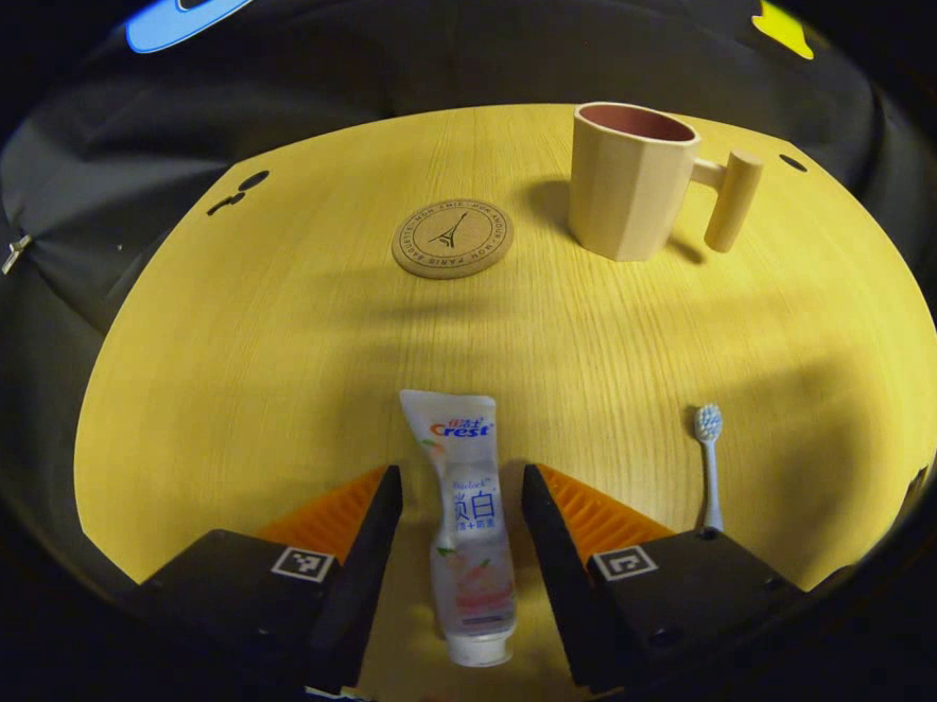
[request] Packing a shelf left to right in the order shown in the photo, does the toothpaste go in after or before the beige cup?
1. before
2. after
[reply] 1. before
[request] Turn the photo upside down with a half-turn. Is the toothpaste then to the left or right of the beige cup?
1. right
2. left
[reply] 1. right
